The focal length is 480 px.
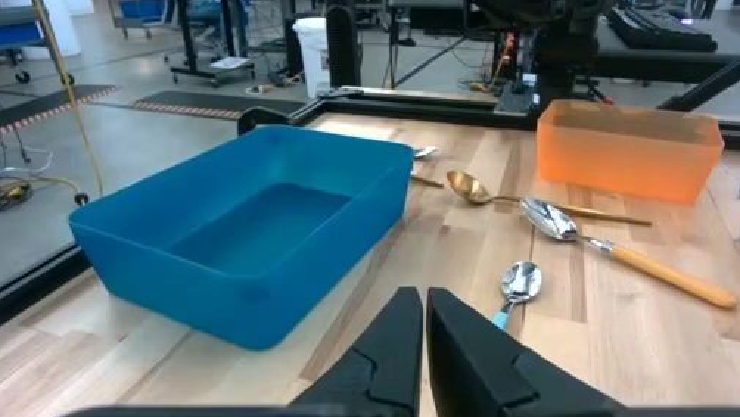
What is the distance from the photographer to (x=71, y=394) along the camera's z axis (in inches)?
11.44

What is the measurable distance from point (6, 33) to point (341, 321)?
436.2cm

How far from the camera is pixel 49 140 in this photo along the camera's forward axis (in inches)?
126.48

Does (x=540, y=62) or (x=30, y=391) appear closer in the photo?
(x=30, y=391)

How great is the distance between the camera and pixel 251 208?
0.506 metres

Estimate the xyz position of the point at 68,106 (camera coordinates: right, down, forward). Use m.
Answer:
(-2.391, -0.806, 3.836)

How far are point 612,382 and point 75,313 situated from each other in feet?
1.247

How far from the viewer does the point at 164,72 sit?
183.92 inches

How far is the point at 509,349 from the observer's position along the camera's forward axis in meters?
0.072

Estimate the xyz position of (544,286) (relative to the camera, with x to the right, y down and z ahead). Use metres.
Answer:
(0.140, 0.063, 0.378)

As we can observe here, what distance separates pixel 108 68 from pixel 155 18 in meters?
0.837

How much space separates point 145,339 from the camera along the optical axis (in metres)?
0.334

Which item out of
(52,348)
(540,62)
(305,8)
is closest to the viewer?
(52,348)

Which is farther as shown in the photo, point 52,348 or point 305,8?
point 305,8

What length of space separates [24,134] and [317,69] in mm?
2077

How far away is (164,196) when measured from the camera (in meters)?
0.436

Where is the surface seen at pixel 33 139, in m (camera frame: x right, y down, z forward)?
(-2.241, -0.460, 3.212)

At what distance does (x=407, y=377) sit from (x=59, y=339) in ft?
1.170

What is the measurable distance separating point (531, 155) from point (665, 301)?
0.304 meters

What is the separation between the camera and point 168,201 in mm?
441

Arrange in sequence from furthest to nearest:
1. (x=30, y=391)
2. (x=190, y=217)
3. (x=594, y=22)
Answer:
(x=594, y=22), (x=190, y=217), (x=30, y=391)

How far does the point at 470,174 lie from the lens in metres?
0.575
